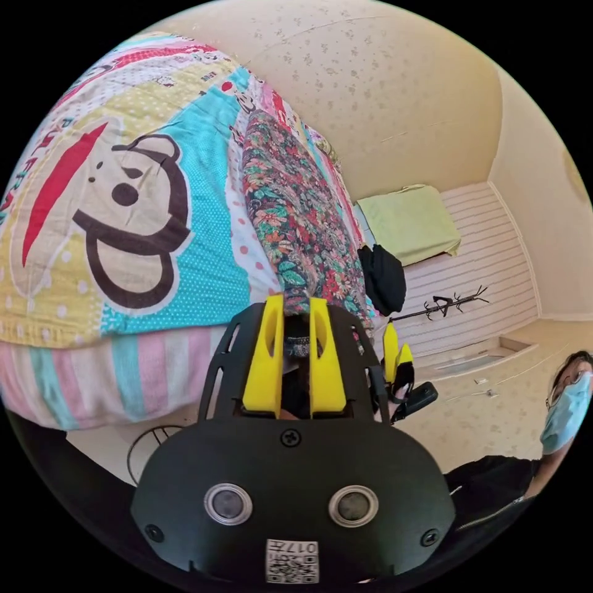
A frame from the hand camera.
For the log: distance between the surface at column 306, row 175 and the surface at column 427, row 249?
Looks like 2374 millimeters.
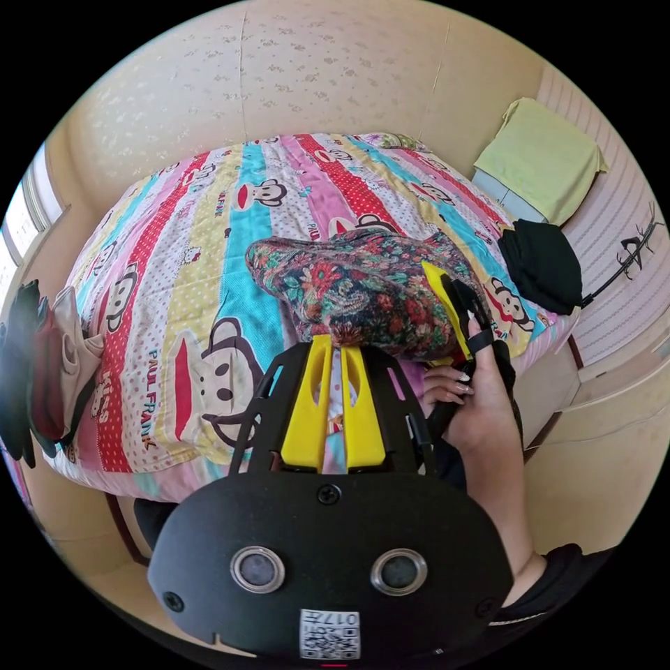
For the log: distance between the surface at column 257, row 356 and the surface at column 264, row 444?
Looks like 245 millimeters.
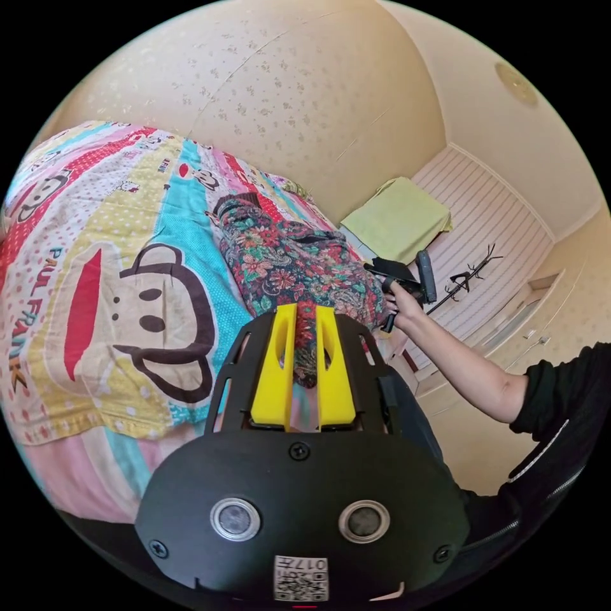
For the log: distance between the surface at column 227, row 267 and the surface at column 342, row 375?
Looks like 256 millimeters.
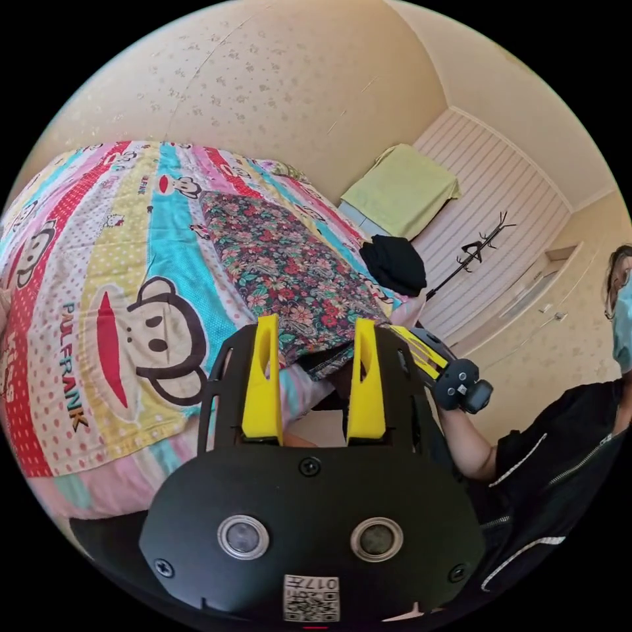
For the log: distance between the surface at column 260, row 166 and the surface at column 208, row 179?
Looks like 867 millimeters.
